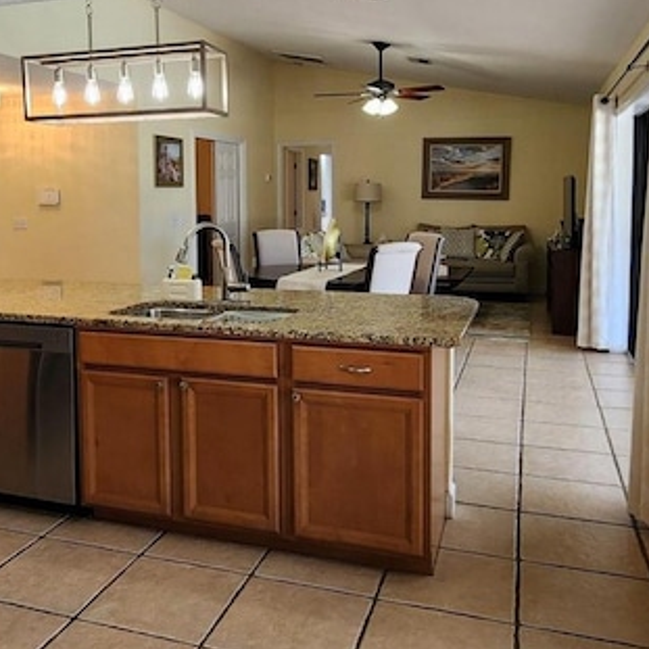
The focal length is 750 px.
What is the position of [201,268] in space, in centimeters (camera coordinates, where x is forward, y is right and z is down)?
(831, -140, -65)

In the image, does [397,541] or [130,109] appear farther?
[130,109]

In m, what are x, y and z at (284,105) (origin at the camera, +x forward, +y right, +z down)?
(9.79, -0.55, -2.95)

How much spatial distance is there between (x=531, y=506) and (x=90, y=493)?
5.93 feet

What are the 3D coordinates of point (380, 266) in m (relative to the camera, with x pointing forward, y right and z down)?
(5.30, 0.38, -0.43)

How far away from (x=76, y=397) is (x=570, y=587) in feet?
6.22

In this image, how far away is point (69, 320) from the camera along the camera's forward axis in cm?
286

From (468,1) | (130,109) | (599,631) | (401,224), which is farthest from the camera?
(401,224)

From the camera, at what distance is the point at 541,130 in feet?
29.7

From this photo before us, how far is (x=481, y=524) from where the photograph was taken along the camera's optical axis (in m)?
3.11

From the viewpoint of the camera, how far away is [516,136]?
9.15 meters

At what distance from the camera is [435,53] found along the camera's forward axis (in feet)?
22.8

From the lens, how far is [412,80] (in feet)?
29.8

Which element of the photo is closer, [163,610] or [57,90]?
[163,610]

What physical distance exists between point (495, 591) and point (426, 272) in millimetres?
3275

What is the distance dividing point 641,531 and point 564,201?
6.17 metres

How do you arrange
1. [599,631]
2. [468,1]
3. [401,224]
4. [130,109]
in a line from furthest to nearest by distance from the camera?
[401,224]
[468,1]
[130,109]
[599,631]

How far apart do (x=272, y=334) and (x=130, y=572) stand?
96cm

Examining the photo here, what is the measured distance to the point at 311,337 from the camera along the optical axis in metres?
2.59

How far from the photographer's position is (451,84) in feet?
28.9

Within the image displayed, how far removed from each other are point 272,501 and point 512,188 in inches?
287

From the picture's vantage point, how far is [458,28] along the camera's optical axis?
5586mm

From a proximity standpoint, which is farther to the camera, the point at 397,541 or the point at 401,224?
the point at 401,224
